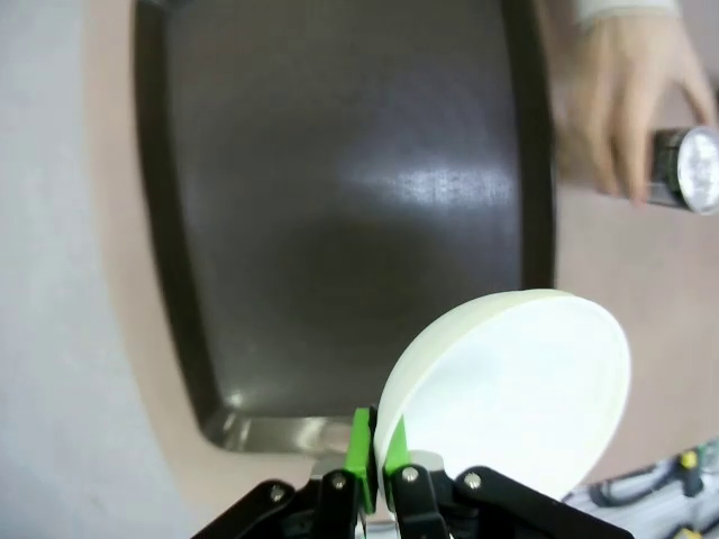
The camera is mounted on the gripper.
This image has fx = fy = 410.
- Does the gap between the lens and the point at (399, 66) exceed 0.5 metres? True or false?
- false
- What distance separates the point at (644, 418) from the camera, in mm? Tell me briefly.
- From the lens, the point at (644, 418) is about 398 millimetres away.
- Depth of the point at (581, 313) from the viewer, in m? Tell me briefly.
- The point at (581, 313) lies at roughly 0.126 metres from the camera.
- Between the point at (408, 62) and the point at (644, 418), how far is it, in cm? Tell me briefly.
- The point at (644, 418) and the point at (408, 62) are 48.5 centimetres apart.
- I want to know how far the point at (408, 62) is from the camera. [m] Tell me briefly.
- From where the picture was taken, the point at (408, 62) is about 0.256 metres away.
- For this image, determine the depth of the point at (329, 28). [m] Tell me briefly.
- The camera is separated from the point at (329, 28) by 0.240 metres.
